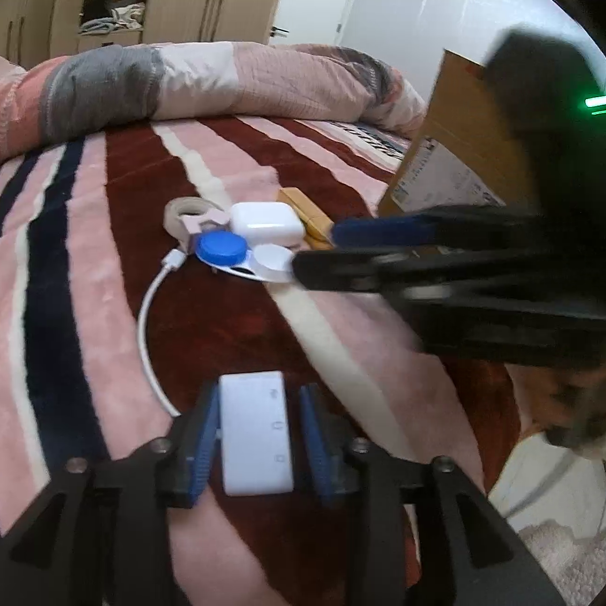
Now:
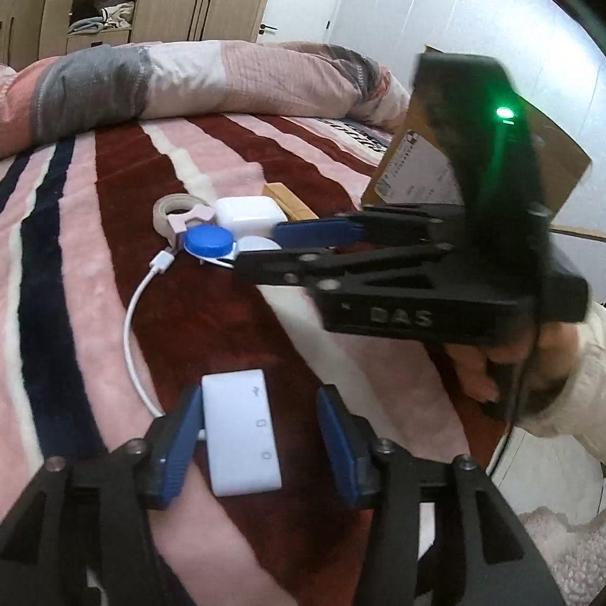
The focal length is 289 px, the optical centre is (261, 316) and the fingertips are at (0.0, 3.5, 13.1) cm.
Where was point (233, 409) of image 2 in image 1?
[250, 409]
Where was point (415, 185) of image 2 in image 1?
[433, 192]
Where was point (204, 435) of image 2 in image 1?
[220, 434]
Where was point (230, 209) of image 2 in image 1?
[245, 215]
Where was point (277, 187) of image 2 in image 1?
[292, 192]
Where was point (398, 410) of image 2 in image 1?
[414, 425]
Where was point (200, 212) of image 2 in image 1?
[214, 216]
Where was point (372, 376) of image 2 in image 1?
[387, 390]
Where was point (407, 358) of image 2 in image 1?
[424, 372]
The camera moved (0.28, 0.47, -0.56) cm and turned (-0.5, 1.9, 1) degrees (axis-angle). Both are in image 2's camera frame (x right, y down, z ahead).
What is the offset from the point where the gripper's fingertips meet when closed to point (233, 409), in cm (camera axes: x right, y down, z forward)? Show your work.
Same point in image 1: (250, 409)
Lens distortion: too large to triangulate
Depth by eye ≈ 11.5 cm
Right of the camera = (x - centre x) × depth / focal length = (233 - 261) × 11.5 / 289 = -1.1 cm
Down from the camera = (y - centre y) × depth / focal length = (409 - 316) × 11.5 / 289 = 3.7 cm
Offset = (right, down, depth) - fingertips = (-1.1, 3.7, 11.5) - (0.0, 3.5, 13.1) = (-1.1, 0.2, -1.6) cm
Between the fingers? yes
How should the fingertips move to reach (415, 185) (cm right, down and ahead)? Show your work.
Same point in image 1: (433, 192)
Lens distortion: too large to triangulate
Depth by eye ≈ 20.0 cm
Right of the camera ≈ 13.1 cm
Down from the camera ≈ -11.1 cm
Offset = (right, down, depth) - fingertips = (13.1, -11.1, 20.0) - (0.0, 3.5, 13.1) = (13.1, -14.6, 6.9) cm
Between the fingers? no
